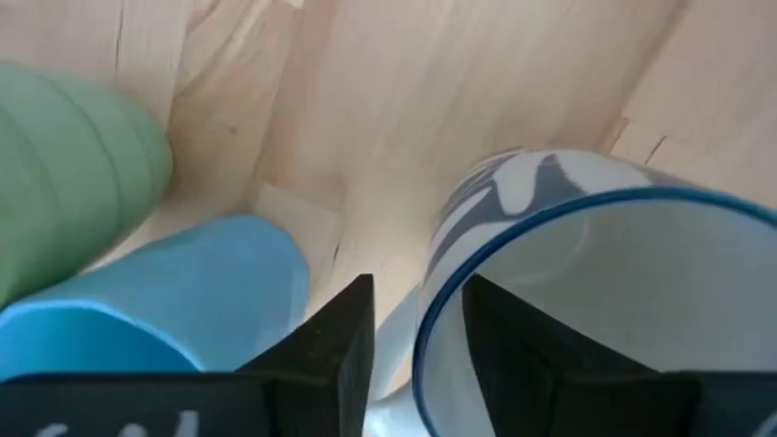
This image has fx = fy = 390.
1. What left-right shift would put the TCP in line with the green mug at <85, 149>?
Left: 0.112 m.
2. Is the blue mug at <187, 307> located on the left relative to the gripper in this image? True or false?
True.
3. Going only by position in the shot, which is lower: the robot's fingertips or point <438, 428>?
Point <438, 428>.
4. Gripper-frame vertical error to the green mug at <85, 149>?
Up: 0.033 m.
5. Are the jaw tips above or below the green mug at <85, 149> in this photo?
Below.
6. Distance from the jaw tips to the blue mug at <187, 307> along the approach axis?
0.005 m.
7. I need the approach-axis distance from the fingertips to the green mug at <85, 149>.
0.035 m.
